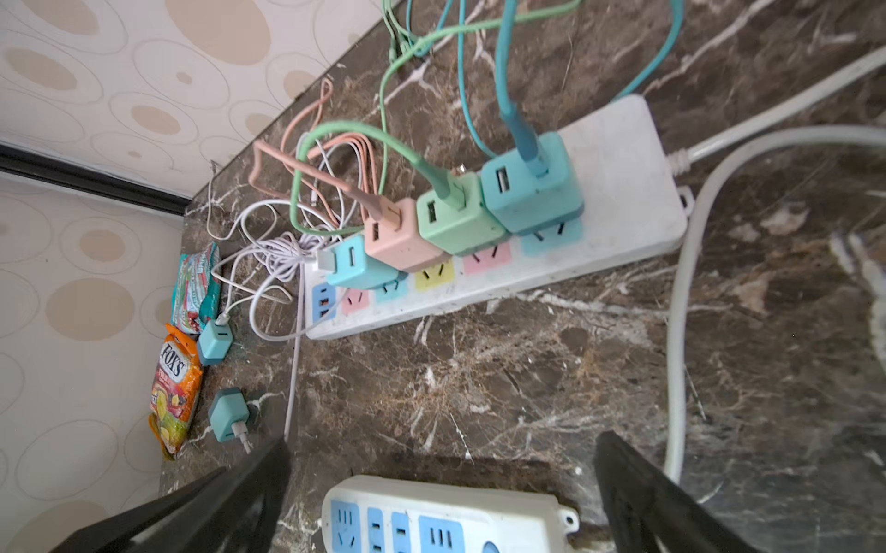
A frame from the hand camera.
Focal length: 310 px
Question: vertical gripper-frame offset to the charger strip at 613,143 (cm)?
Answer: 7.1 centimeters up in the tool frame.

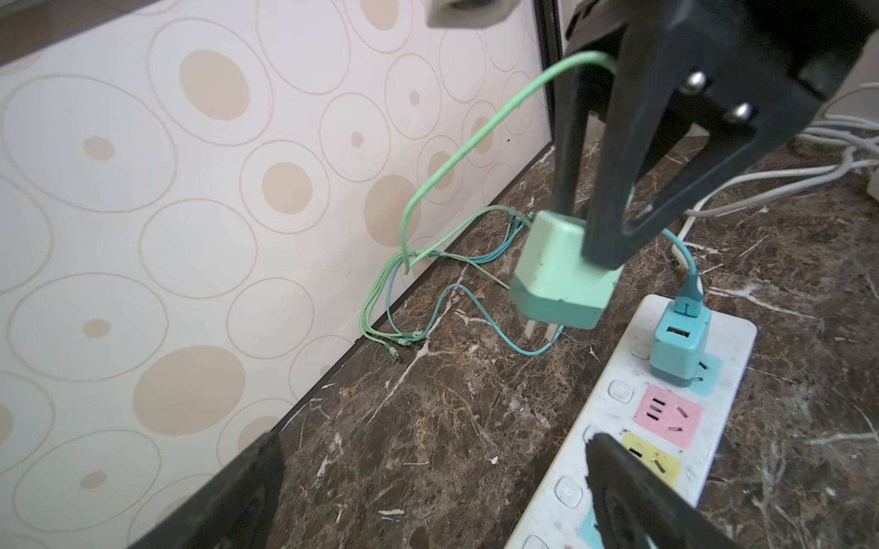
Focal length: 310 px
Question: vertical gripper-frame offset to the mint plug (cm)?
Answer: 2.5 centimeters up in the tool frame.

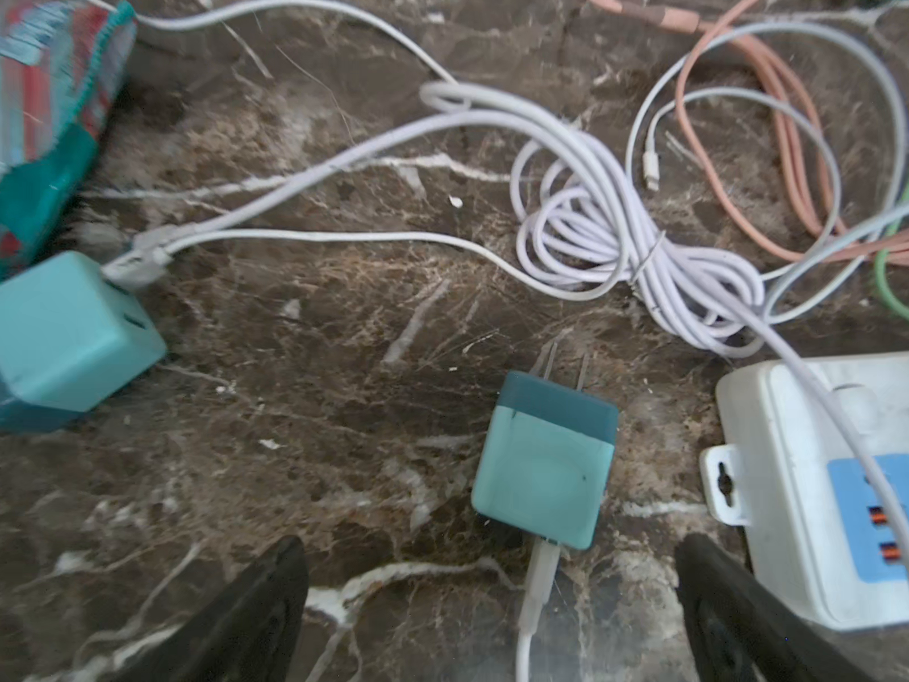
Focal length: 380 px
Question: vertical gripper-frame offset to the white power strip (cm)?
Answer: 1.2 centimeters up in the tool frame.

